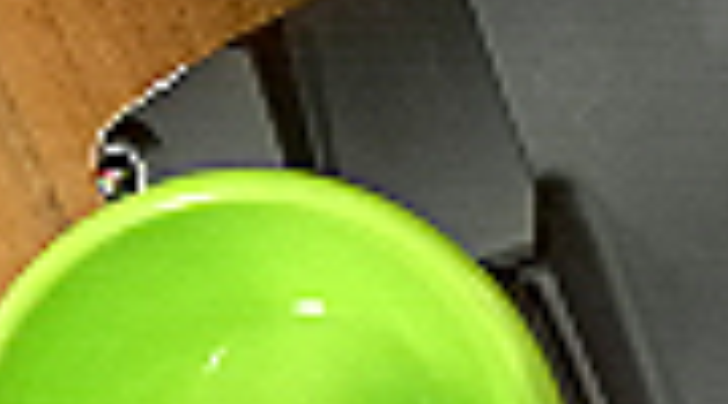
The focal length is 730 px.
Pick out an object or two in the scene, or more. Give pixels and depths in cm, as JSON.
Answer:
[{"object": "bright green bowl", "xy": [254, 391], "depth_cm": 17.0}]

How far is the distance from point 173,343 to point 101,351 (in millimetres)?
14

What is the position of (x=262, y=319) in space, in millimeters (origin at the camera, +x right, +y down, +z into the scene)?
(-22, 26, 169)

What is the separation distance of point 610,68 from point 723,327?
0.527 feet

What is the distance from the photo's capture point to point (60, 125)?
1.146 m

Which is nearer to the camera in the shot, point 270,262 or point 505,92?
point 270,262

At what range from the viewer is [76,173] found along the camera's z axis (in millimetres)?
1154

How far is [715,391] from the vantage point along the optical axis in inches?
15.66

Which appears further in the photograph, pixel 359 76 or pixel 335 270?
pixel 359 76

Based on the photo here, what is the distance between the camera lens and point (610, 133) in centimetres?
41.6

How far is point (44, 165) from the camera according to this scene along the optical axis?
1.191m

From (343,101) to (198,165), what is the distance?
0.139 meters

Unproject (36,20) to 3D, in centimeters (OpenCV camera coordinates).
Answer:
(-47.3, -26.7, 111.4)

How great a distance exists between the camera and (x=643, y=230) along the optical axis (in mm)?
412

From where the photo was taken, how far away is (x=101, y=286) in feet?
0.511

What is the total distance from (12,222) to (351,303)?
1.248 meters

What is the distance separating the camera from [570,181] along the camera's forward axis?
0.432 m
